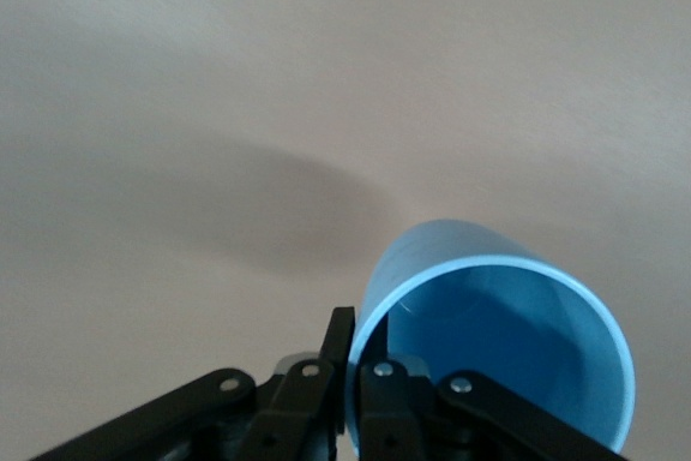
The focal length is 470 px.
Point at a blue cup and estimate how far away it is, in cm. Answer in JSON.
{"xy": [470, 301], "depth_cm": 22.6}
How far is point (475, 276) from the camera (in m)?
0.23
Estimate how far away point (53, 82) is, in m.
0.28
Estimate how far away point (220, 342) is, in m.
0.31
